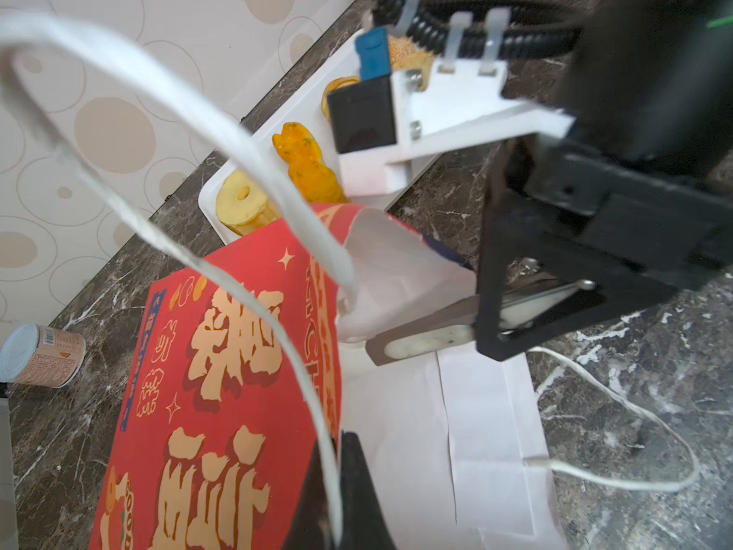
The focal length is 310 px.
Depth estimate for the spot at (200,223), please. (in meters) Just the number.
0.444
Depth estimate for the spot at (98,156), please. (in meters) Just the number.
0.430
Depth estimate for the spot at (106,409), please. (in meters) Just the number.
0.363
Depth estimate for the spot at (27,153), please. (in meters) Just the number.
0.374
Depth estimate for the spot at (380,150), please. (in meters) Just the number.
0.136
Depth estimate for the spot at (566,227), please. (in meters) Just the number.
0.110
